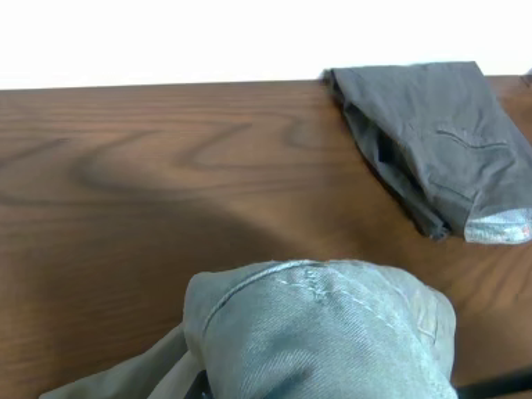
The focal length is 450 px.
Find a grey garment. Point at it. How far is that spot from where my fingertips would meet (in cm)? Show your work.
Where the fingertips would meet: at (229, 392), depth ≈ 9.5 cm
Grey garment: at (446, 150), depth ≈ 52.2 cm
Ahead = object depth - fingertip depth = 52.2 - 9.5 = 42.7 cm
Right of the fingertips ≈ 24.9 cm
Down from the fingertips ≈ -13.0 cm
Distance = sqrt(ahead^2 + right^2 + down^2) = sqrt(42.7^2 + 24.9^2 + (-13.0)^2) = 51.1 cm
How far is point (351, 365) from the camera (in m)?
0.080
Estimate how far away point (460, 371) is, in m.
0.449
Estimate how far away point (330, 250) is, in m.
0.468
